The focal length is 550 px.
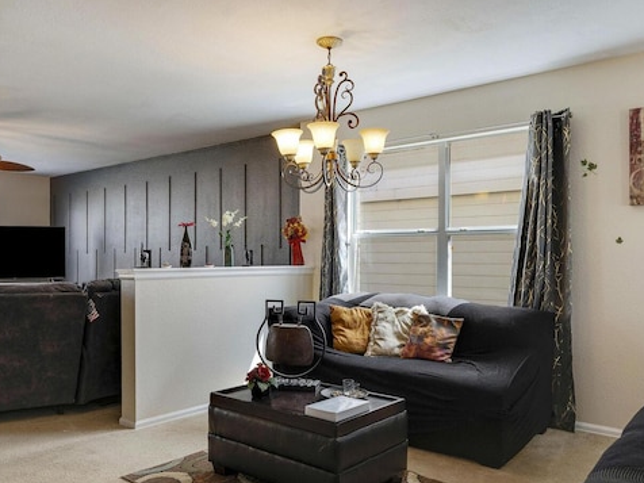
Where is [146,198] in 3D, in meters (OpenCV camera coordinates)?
(-2.34, -0.58, 7.38)

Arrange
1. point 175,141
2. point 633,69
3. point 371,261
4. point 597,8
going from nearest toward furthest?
1. point 597,8
2. point 633,69
3. point 371,261
4. point 175,141

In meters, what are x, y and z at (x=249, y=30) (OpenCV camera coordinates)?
(-0.43, -1.25, 3.29)

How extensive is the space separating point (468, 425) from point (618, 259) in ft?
5.30

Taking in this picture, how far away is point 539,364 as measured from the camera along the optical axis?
3.55 m

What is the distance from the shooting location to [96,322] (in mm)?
4233

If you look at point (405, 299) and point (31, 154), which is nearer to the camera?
point (405, 299)

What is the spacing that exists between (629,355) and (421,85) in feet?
8.17

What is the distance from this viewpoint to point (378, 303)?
430 cm

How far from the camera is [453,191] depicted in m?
4.58

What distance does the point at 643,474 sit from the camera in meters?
1.76

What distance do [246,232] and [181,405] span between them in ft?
8.02

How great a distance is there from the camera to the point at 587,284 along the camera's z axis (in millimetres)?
3821

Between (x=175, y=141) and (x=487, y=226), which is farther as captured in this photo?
(x=175, y=141)

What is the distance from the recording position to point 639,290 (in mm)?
3608

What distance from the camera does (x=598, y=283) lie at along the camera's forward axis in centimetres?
378

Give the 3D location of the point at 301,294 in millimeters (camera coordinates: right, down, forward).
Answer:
(-200, 508, 5257)

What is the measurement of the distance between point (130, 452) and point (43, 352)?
1.23 metres

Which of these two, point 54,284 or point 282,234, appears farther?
point 282,234

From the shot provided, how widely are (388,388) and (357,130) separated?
262 centimetres

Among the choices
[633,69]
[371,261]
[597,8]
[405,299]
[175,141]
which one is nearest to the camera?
[597,8]

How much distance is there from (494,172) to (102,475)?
11.3 feet

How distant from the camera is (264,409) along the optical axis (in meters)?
2.71
